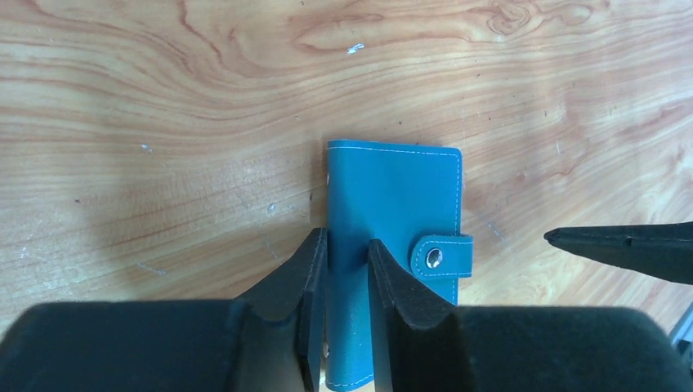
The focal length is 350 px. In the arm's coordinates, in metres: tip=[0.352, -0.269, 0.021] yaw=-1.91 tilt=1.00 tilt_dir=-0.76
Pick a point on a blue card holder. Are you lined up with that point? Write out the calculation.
Blue card holder: at (395, 181)
Spot straight below the gripper: (351, 243)
Gap right in the picture: about 0.019 m
Gap up in the picture: about 0.027 m
Picture right, in the arm's axes = (cos(yaw), sin(yaw)) = (cos(-1.91), sin(-1.91)) = (-0.333, -0.943)
Picture up, in the arm's axes = (-sin(yaw), cos(yaw)) = (0.943, -0.333)
Move = gap right * picture right + gap up * picture up = 0.019 * (-0.333, -0.943) + 0.027 * (0.943, -0.333) = (0.019, -0.027) m
Target = tip + move = (0.352, -0.269) + (0.019, -0.027) = (0.371, -0.296) m
Length of the move = sqrt(0.019^2 + (-0.027)^2) = 0.033 m
Lined up (within 0.02 m)? 0.033 >= 0.02, so no
